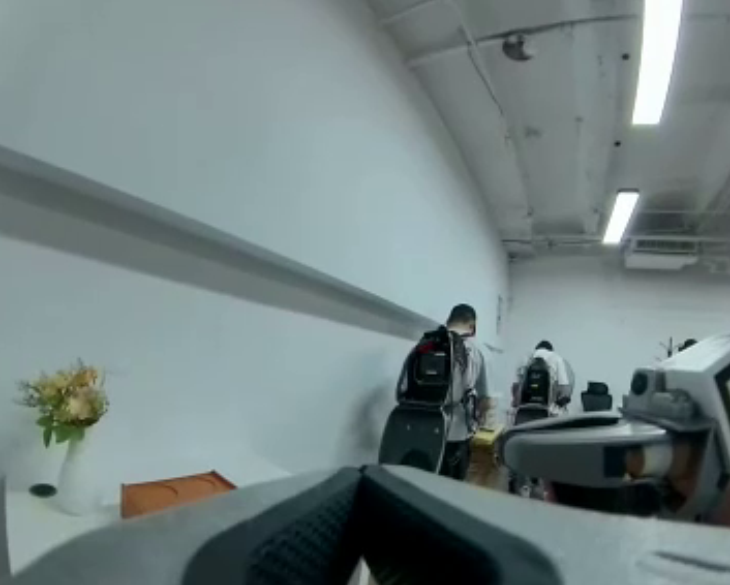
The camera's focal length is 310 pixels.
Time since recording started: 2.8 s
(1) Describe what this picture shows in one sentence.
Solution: A wide-angle view over a gripper shows a white room with a vase of flowers and an orange-brown tray-like object on the left, and people wearing backpacks standing farther back.
(2) How far does the surface at (381, 379) lie from the point of view of this shot?
Solution: 1.90m
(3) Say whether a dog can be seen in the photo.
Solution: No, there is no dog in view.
(4) depth from camera for the box at (176, 497)
Solution: 0.54m
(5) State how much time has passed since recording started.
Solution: 2.8 seconds
